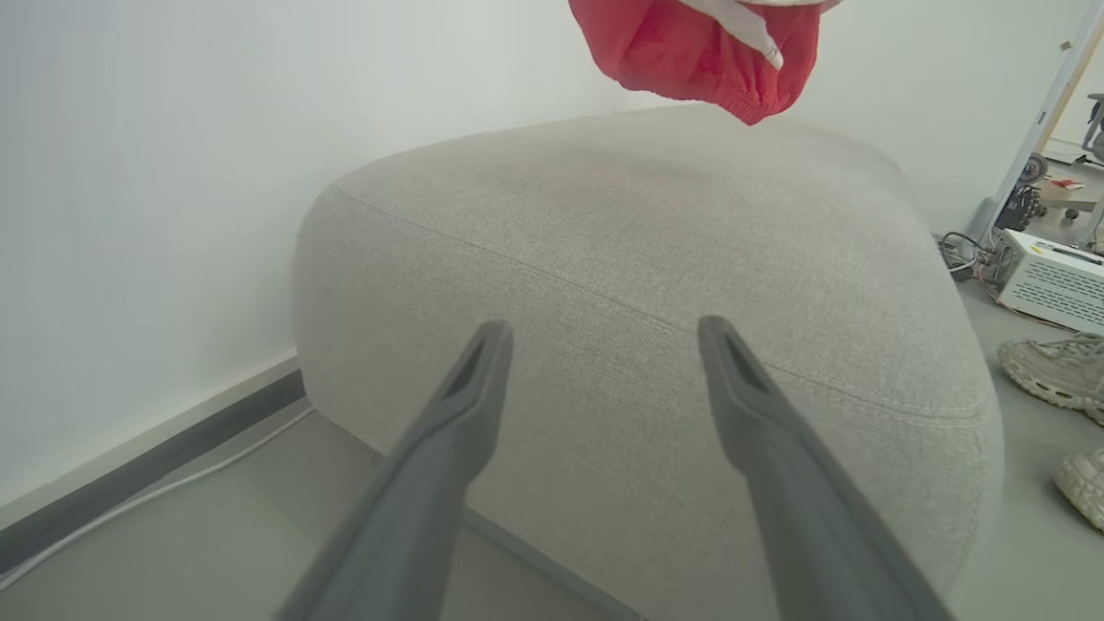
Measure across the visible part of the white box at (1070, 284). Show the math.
True span ≈ 18.8 cm
Endpoints: (1058, 325), (1081, 251)
Span in pixels = √((1081 − 1058)² + (325 − 251)²) = 77 px
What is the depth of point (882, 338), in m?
0.27
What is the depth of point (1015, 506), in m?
0.62
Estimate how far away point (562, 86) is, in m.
0.88
